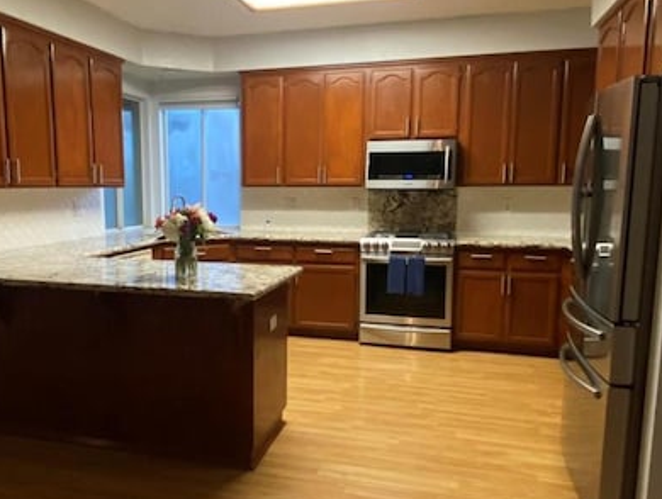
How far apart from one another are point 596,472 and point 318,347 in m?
2.44

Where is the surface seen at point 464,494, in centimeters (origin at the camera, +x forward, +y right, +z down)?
(248, 57, 107)

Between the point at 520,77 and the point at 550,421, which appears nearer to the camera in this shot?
the point at 550,421

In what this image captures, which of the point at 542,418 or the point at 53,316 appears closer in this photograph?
the point at 53,316

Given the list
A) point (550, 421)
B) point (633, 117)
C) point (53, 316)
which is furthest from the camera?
point (550, 421)

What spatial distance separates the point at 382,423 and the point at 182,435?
45.5 inches

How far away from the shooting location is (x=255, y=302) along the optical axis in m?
2.45

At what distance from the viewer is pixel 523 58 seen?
14.0 ft

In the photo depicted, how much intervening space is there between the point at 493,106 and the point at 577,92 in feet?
2.06

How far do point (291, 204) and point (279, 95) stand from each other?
109 centimetres

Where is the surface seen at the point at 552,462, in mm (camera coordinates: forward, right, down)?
(2802, 1062, 1030)

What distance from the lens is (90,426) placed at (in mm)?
2663

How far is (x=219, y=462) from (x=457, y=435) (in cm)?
131

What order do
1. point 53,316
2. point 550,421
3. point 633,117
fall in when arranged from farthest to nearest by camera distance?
point 550,421 → point 53,316 → point 633,117

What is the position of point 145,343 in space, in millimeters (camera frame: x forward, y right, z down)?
(2545, -956, 476)

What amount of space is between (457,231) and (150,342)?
3.13m

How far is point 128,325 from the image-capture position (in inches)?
100

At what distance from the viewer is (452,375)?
12.8ft

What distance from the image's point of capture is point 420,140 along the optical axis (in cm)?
446

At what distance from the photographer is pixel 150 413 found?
2594 mm

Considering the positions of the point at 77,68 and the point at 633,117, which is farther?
the point at 77,68

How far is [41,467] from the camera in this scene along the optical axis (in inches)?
96.0

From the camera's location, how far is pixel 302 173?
473 cm
